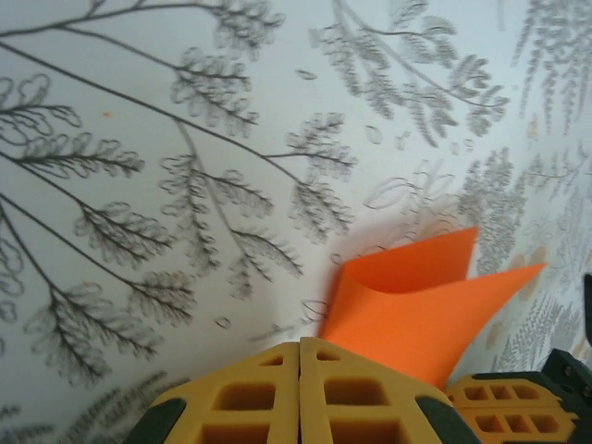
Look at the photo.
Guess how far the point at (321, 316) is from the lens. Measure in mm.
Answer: 110 millimeters
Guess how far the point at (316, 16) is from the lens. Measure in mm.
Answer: 80 millimeters
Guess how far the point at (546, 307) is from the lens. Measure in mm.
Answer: 298 millimeters
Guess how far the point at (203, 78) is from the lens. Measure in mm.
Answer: 68 millimeters
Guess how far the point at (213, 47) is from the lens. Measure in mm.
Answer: 67 millimeters
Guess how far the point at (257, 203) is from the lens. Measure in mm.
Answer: 84 millimeters
